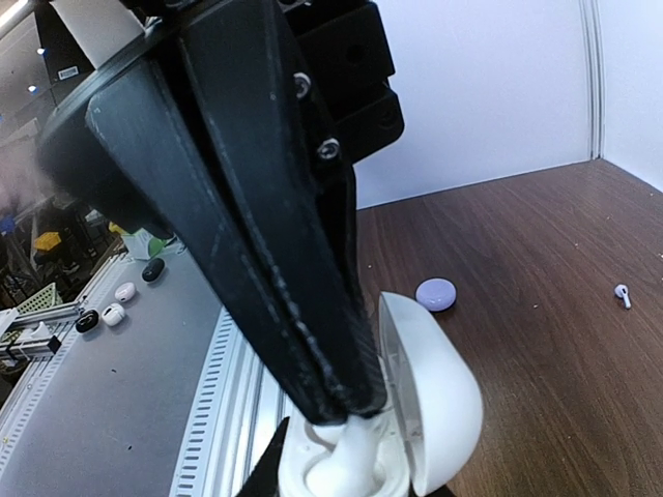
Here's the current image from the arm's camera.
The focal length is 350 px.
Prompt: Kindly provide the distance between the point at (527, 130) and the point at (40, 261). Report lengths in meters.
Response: about 3.326 meters

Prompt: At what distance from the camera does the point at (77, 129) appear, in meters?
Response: about 0.063 meters

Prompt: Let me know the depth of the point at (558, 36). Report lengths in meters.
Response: about 0.566 meters

